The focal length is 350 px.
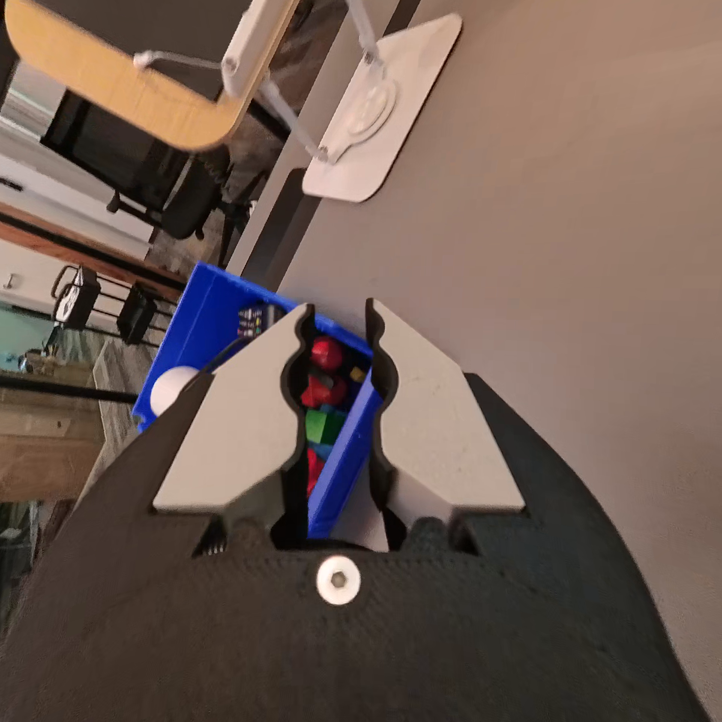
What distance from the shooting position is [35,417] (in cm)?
255.0

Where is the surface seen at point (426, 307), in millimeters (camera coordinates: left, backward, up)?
(-57, -307, 48)

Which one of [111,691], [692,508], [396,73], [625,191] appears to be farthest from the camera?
[396,73]

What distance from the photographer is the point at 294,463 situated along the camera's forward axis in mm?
71

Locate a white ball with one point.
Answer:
(168, 388)

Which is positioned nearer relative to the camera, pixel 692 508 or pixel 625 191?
pixel 692 508

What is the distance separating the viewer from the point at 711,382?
18.9cm

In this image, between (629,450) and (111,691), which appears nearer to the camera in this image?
(111,691)

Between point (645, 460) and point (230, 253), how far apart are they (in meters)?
2.357

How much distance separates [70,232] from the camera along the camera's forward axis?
79.45 inches

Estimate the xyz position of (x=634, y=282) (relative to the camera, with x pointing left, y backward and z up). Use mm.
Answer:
(-166, -218, 49)

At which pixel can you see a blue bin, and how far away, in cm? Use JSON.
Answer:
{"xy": [206, 321], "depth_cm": 43.7}

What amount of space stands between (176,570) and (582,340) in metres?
0.248

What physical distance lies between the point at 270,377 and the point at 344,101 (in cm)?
52.7

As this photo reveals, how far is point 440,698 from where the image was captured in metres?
0.042

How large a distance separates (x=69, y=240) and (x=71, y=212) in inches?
83.32

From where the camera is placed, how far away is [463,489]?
68 millimetres

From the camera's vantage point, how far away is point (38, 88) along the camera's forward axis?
8.877 ft

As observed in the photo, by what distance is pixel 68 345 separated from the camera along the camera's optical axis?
4401 mm
